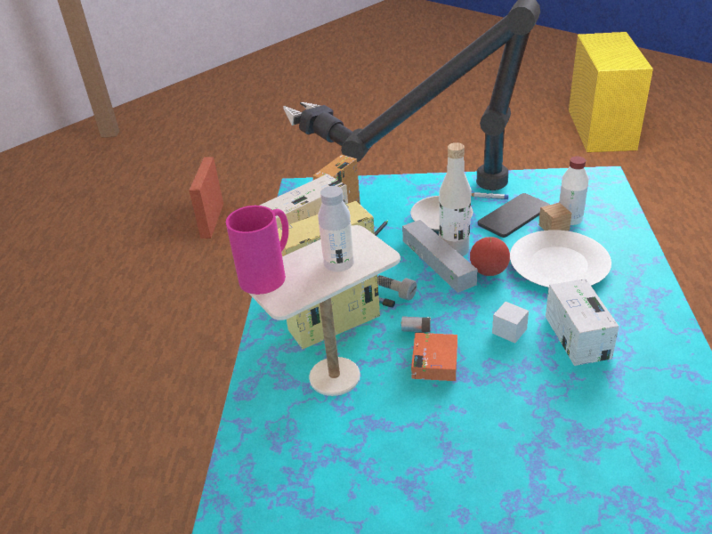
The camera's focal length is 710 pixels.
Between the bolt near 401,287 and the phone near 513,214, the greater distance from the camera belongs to the phone.
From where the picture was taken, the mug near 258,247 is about 0.95 meters away.
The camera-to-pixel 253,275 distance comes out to 0.97 meters.
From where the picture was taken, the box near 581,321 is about 1.13 meters away.
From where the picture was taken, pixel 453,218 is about 1.35 meters away.
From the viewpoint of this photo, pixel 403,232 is 1.45 meters away.
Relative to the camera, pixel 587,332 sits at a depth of 1.11 meters.
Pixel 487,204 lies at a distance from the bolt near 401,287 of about 0.37 meters.
